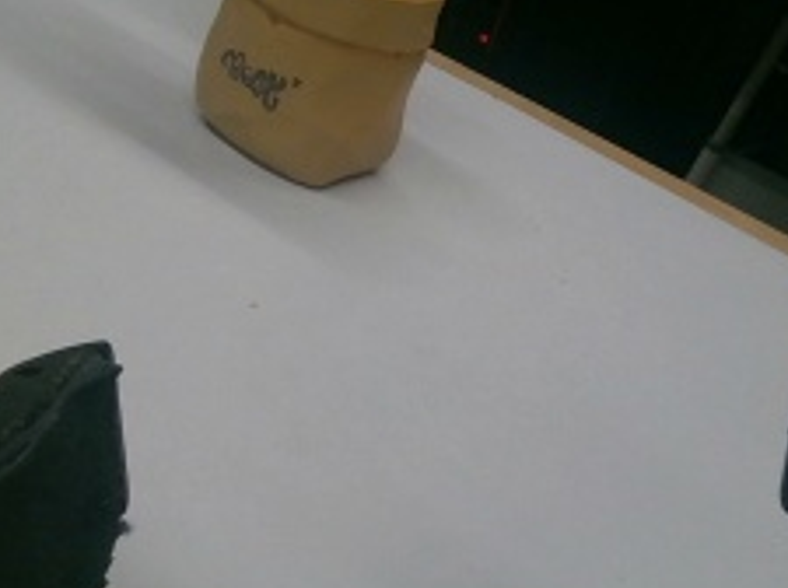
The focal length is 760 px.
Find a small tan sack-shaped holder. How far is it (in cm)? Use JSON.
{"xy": [316, 43], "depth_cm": 26.5}
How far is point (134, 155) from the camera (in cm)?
27.7
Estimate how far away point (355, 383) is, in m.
0.215
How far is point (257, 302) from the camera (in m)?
0.231
